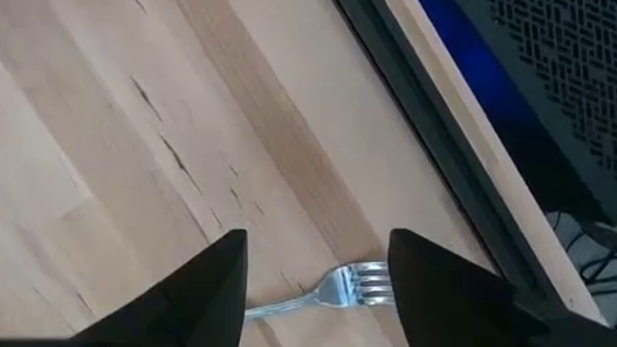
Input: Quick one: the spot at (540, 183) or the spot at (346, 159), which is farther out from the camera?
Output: the spot at (540, 183)
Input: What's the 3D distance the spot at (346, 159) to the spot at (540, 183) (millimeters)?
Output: 404 mm
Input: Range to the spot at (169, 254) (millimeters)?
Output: 269 mm
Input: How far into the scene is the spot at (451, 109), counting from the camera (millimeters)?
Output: 272 mm
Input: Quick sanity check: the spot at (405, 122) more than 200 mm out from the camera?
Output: yes
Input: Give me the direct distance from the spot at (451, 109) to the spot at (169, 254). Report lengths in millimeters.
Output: 192 mm
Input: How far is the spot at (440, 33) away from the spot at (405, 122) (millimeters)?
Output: 294 mm
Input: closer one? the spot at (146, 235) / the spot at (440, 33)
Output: the spot at (146, 235)
